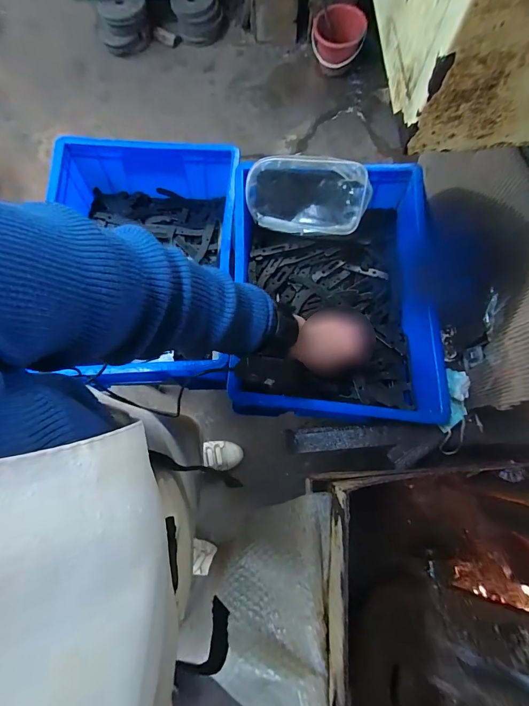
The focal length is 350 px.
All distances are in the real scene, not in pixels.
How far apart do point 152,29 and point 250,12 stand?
47.2 cm

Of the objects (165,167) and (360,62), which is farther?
(360,62)

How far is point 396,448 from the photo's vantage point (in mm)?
513

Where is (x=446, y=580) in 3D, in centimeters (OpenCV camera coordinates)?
(23.7, 29.7, 45.7)

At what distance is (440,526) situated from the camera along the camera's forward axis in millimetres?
514

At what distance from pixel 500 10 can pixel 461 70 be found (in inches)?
1.12

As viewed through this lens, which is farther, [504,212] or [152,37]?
[152,37]

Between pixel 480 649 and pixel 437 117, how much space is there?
0.55 metres

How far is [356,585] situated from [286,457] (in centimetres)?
71.9

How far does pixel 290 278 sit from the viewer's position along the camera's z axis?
0.61 meters

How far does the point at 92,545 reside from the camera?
15.3 centimetres

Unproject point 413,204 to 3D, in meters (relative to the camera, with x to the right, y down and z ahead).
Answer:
(0.245, -0.244, 0.577)

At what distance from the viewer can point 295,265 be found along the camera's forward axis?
614mm

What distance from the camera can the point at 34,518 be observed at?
0.14 meters

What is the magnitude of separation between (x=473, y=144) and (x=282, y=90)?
70.93 inches

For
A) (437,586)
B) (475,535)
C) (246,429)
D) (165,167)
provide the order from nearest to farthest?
(437,586) < (475,535) < (165,167) < (246,429)

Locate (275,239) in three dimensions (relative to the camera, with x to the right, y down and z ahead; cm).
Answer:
(1.9, -19.9, 61.8)

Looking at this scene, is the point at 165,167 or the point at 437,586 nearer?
the point at 437,586

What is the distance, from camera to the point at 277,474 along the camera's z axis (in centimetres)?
116.5

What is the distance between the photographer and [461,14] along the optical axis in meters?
0.18

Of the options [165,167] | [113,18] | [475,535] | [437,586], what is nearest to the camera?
[437,586]

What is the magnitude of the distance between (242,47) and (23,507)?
82.47 inches

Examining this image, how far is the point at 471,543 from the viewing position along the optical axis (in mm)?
517
